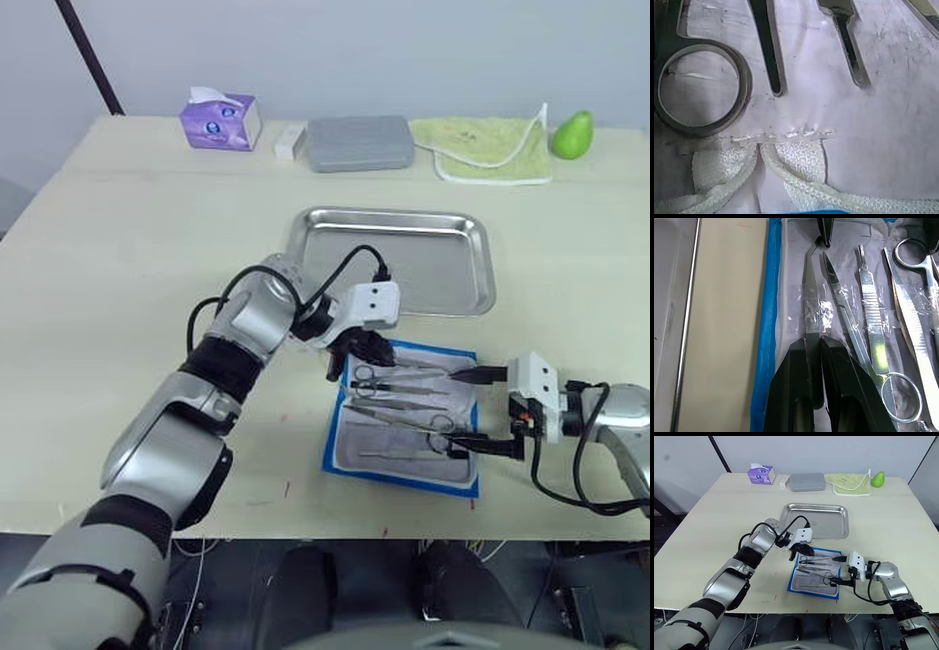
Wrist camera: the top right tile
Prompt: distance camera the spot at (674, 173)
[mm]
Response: 92 millimeters

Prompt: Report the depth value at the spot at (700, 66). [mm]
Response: 104 millimeters

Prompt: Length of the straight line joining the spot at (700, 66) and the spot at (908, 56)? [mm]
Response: 51 millimeters

